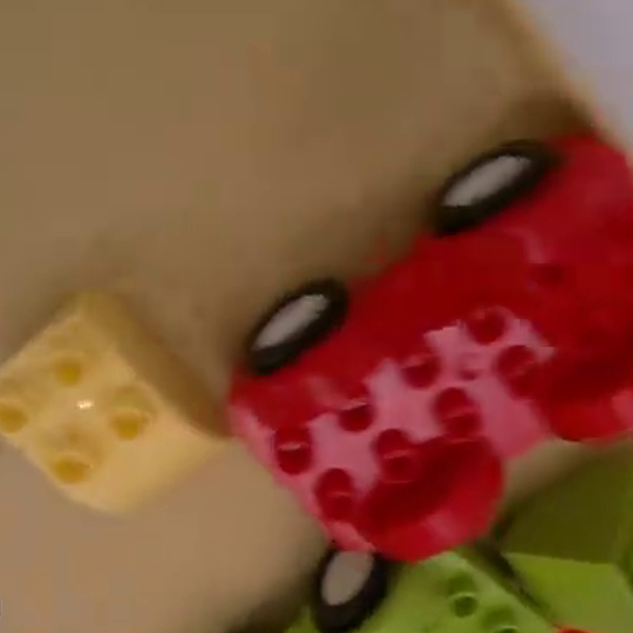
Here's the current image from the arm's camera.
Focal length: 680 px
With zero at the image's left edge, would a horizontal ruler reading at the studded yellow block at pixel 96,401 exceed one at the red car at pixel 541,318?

no

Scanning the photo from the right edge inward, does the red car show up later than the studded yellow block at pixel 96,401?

no

